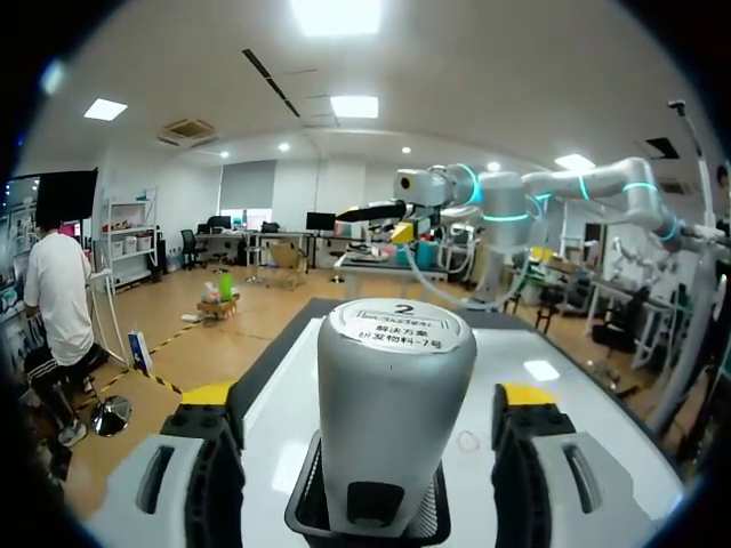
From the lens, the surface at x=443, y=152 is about 3.89 metres away.
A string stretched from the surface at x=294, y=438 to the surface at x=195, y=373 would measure 1.62 metres.
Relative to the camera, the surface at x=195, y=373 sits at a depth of 1.27 metres.
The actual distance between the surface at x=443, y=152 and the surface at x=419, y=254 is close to 3.40 metres.
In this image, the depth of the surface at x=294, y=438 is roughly 0.22 metres.
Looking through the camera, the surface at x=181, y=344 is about 1.56 metres away.
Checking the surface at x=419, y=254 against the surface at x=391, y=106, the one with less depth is the surface at x=419, y=254.
